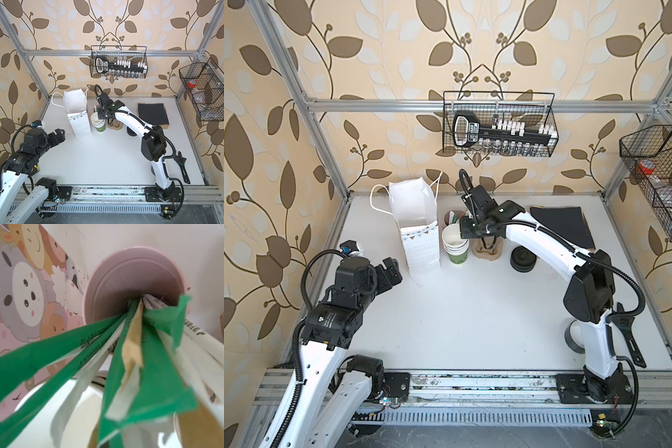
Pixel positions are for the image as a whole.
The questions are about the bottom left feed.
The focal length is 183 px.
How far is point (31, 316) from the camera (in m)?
0.15
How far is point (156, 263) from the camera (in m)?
0.17
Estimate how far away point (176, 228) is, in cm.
27.6
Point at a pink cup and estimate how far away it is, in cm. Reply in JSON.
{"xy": [121, 281], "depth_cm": 19.8}
